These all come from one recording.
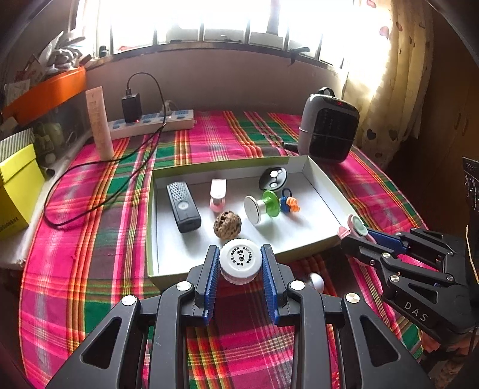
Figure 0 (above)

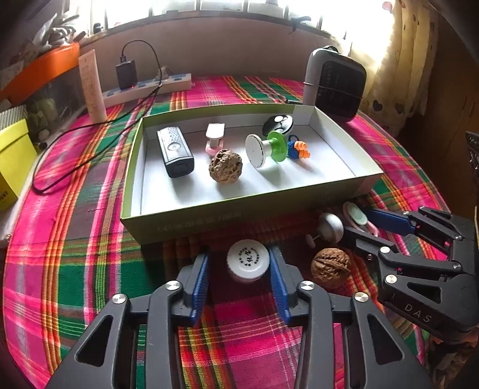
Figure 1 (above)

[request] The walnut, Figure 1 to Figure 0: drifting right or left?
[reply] Left.
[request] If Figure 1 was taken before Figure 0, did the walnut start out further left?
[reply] No.
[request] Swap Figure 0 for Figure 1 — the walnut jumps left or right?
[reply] Right.
